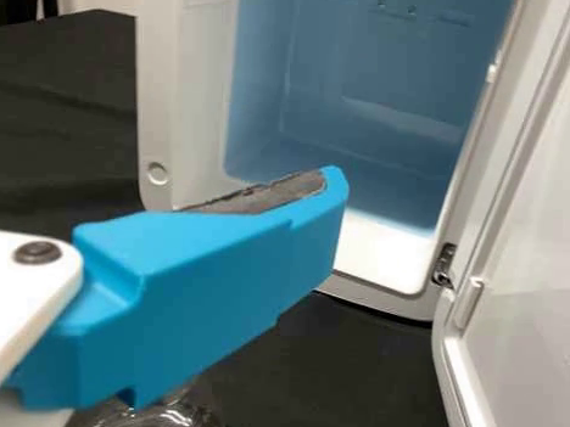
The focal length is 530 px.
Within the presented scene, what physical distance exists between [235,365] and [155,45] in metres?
0.220

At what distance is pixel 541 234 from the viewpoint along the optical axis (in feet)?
0.810

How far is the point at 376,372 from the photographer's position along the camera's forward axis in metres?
0.343

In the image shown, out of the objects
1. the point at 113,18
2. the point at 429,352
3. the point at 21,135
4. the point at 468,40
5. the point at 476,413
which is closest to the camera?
the point at 476,413

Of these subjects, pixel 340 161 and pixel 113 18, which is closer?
pixel 340 161

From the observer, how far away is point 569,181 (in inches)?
9.07

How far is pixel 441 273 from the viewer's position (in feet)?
1.134

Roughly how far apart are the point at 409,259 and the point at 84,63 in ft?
2.019

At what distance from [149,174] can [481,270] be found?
25.8cm

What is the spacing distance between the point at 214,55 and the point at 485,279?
260 mm

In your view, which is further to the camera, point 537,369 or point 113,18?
point 113,18

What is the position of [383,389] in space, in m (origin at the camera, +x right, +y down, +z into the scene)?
(0.062, 0.112, 0.332)

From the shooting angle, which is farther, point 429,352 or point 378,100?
point 378,100

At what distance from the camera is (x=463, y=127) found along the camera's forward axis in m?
0.513

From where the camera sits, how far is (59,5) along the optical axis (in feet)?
3.842

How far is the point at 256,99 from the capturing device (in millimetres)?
511

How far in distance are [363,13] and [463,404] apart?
36.9cm

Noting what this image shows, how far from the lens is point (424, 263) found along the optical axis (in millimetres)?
404

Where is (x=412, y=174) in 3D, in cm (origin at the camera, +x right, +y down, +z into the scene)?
(13.2, -4.0, 54.4)

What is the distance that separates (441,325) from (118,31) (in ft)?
2.877

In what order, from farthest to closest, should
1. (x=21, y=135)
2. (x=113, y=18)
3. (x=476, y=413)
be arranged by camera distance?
1. (x=113, y=18)
2. (x=21, y=135)
3. (x=476, y=413)

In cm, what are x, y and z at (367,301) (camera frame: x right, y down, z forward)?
(6.2, 6.6, 39.3)

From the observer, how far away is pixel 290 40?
542 millimetres
